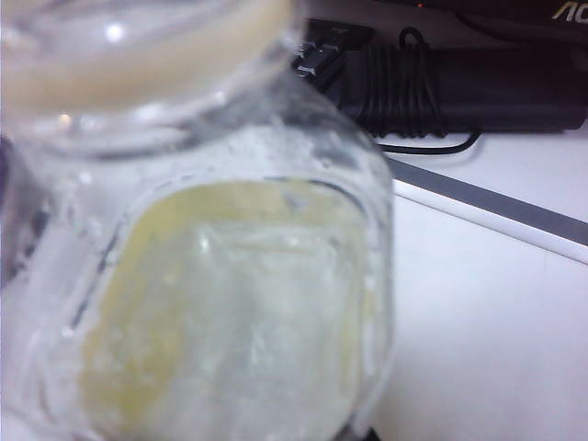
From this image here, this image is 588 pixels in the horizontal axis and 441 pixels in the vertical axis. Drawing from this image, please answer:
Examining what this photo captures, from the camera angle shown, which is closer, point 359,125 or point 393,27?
point 359,125

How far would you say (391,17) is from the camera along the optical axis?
31.9 centimetres

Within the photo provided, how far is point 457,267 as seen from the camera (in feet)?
0.670

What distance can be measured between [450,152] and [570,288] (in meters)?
0.102

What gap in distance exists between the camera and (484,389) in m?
0.164

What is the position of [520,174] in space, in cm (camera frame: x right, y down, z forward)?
(12.8, -2.6, 24.4)

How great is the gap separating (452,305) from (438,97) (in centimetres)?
13.2

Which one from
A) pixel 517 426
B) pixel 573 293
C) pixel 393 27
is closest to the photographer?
pixel 517 426

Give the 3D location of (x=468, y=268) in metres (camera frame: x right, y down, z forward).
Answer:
(0.082, 0.024, 0.203)

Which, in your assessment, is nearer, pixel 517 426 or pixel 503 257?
pixel 517 426

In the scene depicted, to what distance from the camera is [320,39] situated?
12.83 inches

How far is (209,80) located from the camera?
0.952ft

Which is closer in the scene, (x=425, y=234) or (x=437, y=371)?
(x=437, y=371)

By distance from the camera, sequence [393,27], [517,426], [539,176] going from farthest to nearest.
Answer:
[393,27] → [539,176] → [517,426]

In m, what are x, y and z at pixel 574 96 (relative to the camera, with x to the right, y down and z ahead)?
(0.162, -0.072, 0.246)

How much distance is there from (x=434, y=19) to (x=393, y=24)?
0.108 feet

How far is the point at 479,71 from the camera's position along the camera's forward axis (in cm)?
26.2

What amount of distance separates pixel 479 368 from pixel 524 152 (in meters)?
0.148

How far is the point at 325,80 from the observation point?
28.4cm

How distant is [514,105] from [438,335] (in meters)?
0.153

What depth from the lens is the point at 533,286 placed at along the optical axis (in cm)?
19.4

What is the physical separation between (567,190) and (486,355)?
0.383 ft

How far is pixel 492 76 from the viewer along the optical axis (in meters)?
0.259
